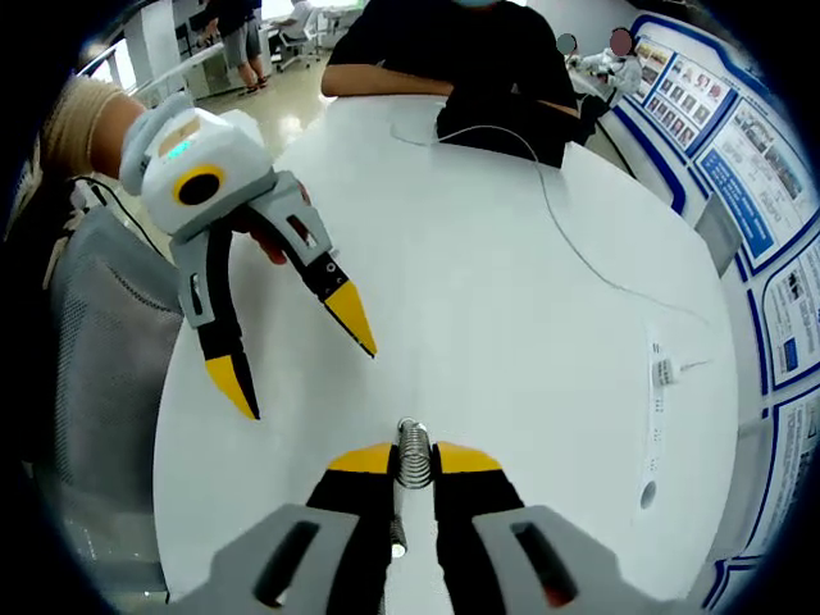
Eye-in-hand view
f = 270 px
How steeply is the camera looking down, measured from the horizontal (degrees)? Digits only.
66
